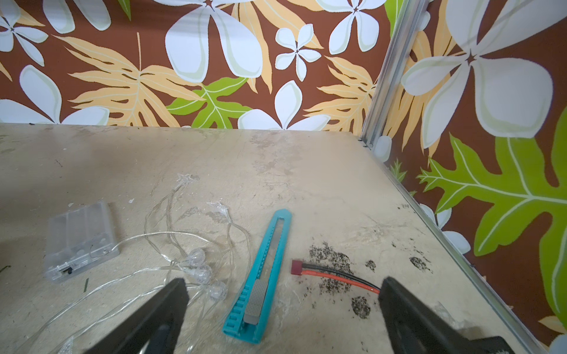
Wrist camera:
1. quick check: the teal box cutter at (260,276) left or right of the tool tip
left
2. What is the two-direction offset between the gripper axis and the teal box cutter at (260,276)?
left: 2.3 centimeters and down: 8.7 centimeters
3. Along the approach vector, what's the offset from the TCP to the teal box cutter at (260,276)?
~7.6 centimeters
